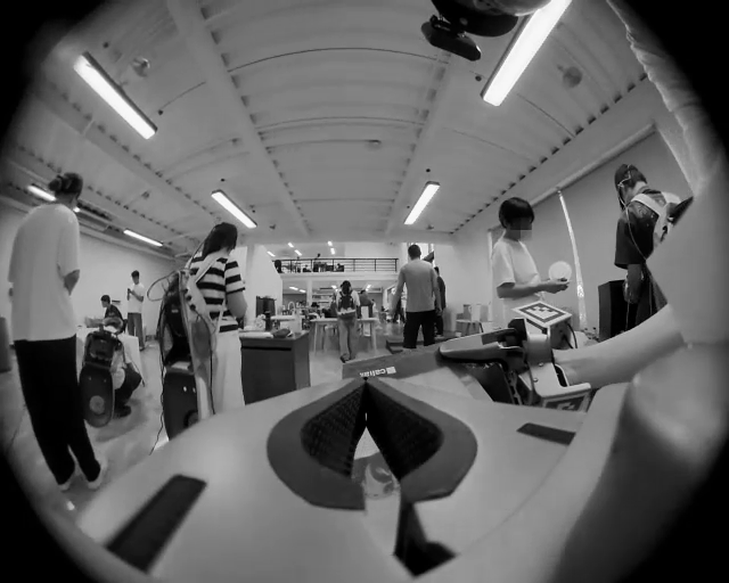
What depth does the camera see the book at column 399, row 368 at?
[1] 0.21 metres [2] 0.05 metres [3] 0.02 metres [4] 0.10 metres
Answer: 1
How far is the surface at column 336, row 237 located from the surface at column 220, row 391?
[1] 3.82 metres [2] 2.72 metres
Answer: 1
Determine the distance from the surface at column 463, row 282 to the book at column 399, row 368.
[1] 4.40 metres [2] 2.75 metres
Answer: 1
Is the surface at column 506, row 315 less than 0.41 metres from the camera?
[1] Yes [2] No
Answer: 2
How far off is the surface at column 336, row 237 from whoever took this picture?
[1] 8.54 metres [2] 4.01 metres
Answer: 2
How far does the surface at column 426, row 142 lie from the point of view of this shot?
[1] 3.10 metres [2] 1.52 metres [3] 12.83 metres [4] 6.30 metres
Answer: 2
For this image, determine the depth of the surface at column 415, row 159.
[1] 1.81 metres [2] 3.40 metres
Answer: 1
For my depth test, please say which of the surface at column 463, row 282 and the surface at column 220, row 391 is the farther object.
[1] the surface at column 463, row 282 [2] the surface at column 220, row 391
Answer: 1
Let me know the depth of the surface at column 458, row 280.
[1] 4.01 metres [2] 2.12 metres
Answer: 1
